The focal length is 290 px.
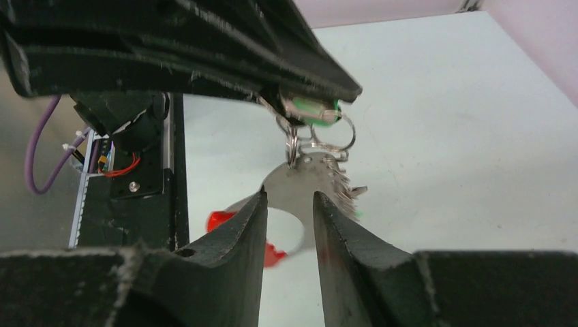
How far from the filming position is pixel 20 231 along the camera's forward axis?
15.35 inches

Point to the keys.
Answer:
(327, 178)

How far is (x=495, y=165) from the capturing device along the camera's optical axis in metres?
0.465

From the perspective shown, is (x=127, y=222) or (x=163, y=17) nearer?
(x=163, y=17)

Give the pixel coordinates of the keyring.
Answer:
(292, 146)

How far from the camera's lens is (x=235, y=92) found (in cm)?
12.6

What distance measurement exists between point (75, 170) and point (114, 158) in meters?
0.057

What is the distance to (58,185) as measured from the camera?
16.79 inches

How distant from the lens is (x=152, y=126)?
437 millimetres

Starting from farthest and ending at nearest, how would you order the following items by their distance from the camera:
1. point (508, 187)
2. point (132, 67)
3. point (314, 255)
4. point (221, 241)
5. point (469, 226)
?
point (508, 187), point (469, 226), point (314, 255), point (132, 67), point (221, 241)

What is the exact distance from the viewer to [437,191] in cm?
43.9

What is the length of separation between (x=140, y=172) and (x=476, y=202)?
49.9 centimetres

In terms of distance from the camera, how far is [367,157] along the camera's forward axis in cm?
46.8

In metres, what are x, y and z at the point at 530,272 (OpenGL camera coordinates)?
(0.027, -0.012, -0.033)

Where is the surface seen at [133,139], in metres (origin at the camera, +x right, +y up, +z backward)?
(-0.225, 0.036, -0.416)

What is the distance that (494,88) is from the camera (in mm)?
555

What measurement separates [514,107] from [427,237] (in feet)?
1.081

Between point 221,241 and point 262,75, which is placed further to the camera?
point 262,75

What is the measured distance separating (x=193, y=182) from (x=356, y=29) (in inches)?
18.74
